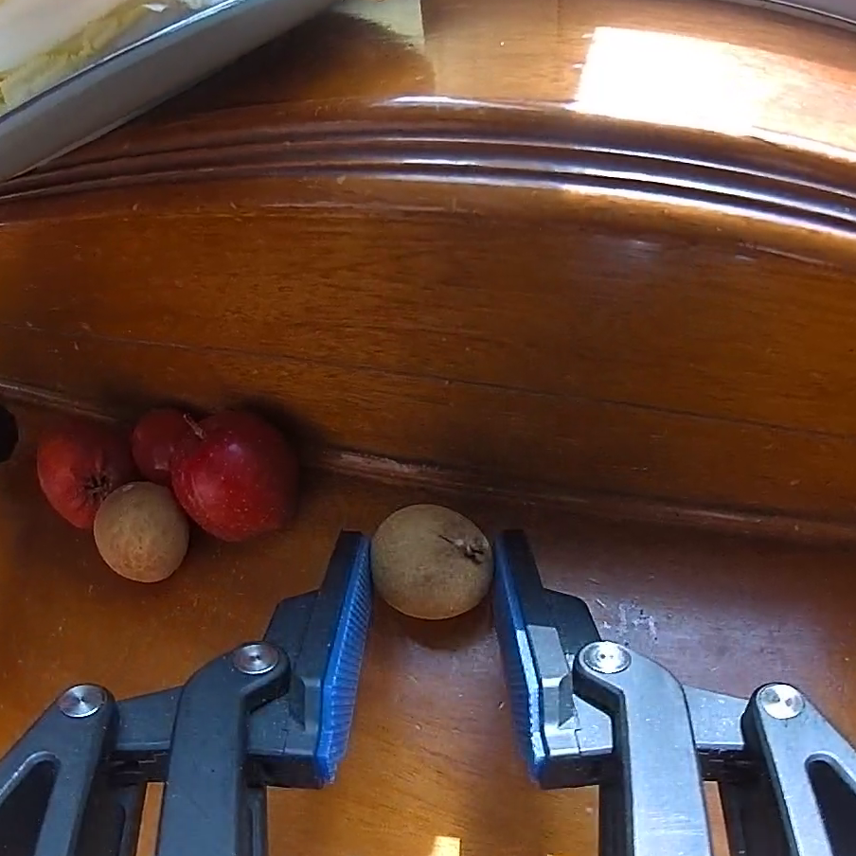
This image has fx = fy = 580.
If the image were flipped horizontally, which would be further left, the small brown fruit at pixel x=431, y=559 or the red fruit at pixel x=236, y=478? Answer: The small brown fruit
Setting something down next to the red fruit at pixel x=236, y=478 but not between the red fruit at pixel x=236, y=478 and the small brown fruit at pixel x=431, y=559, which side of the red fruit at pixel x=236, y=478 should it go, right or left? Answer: Left
